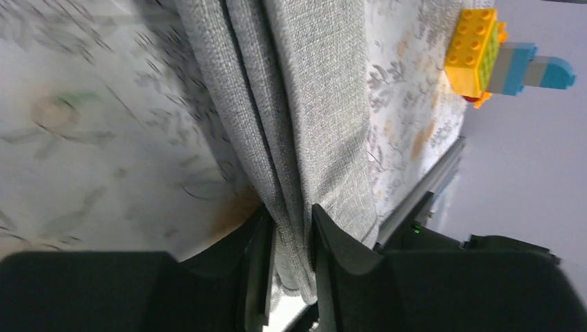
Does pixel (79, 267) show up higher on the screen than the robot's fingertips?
no
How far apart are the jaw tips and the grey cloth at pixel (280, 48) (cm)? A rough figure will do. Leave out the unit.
8
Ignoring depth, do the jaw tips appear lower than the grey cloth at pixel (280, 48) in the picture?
yes
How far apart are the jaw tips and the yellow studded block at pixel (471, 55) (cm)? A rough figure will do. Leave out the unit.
28
